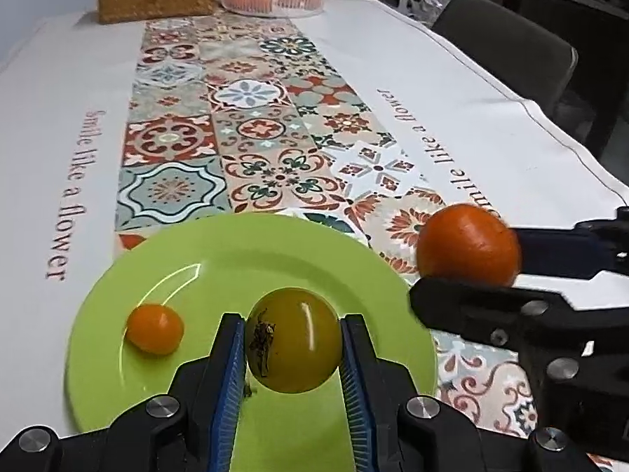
> After rotating the frame by 180°, which direction from the smaller orange fruit seen at (x=154, y=327), right or left, would you look to find the yellow-green fruit seen at (x=294, y=343)?
Left.
> Looking from the camera, should the label 'the smaller orange fruit seen at (x=154, y=327) is on the left of the small orange fruit seen at (x=462, y=242)' be rejected?
No.
> Were the yellow-green fruit seen at (x=294, y=343) and the small orange fruit seen at (x=462, y=242) swapped, would the camera then see the small orange fruit seen at (x=462, y=242) to the right or left of the yellow-green fruit seen at (x=294, y=343)?
Left.
> To tow the green plate seen at (x=212, y=267) closer to the centre of the photo, which side of it should the rope be tied to, right or left?
Right.
> If the photo were mistakenly rotated 180 degrees and then flipped left-to-right, which side of centre would the green plate seen at (x=212, y=267) be on, right or left?
Left.
> Suppose a lens blur is added that grows stronger with distance from the camera. Which of the smaller orange fruit seen at (x=154, y=327) or the small orange fruit seen at (x=462, y=242) would be more blurred?
The smaller orange fruit.
